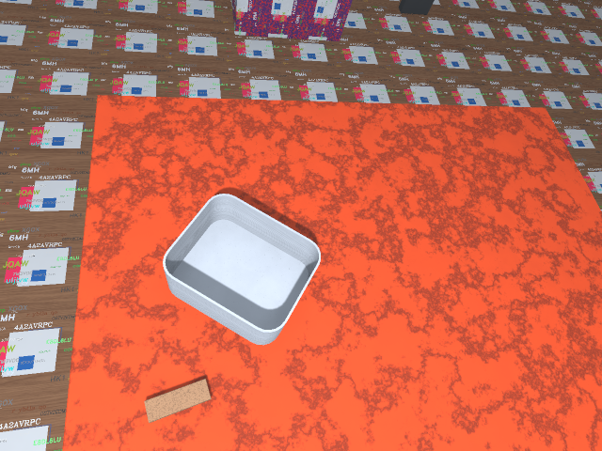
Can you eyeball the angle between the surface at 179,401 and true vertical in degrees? 90
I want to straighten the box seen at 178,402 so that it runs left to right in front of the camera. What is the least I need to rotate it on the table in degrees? 21
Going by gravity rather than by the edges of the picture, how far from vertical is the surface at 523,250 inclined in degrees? 90
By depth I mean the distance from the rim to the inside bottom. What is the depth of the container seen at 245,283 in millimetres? 91
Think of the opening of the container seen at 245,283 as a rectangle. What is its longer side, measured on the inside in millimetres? 218
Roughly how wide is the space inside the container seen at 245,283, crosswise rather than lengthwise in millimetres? 177
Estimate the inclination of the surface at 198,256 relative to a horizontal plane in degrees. 0
